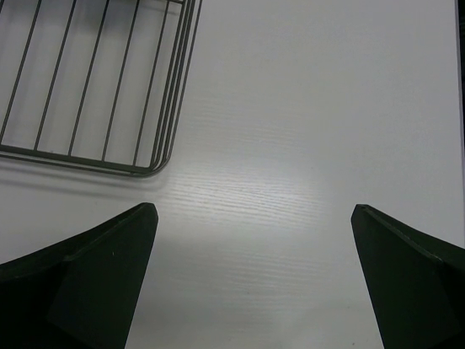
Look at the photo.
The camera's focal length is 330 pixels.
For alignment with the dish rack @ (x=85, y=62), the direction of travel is left.
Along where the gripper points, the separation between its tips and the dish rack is 228 mm.
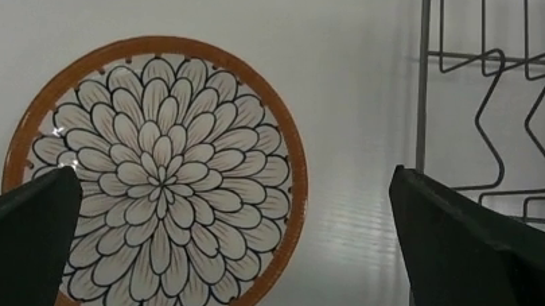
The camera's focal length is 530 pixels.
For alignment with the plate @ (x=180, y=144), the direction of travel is left.
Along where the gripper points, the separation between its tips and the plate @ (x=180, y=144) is 147 mm.
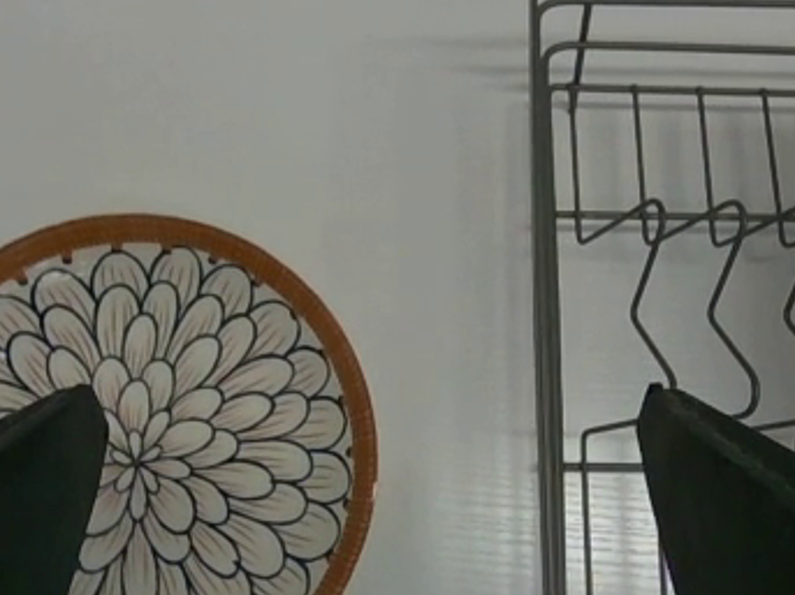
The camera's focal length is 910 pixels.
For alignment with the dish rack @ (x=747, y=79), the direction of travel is right.
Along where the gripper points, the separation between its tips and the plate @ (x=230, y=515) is 92 mm.
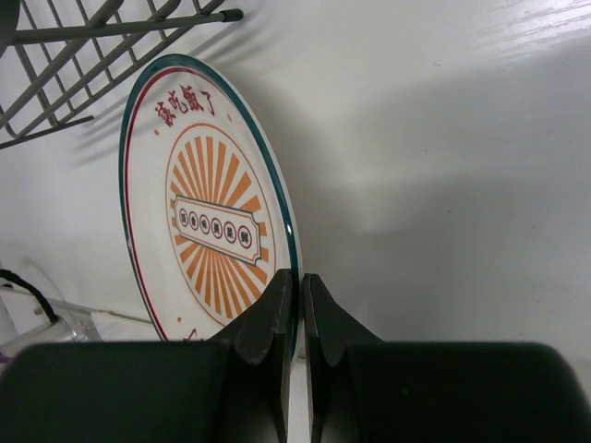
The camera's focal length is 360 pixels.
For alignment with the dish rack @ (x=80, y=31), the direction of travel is left.
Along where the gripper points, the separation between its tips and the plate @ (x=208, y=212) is 66 mm.
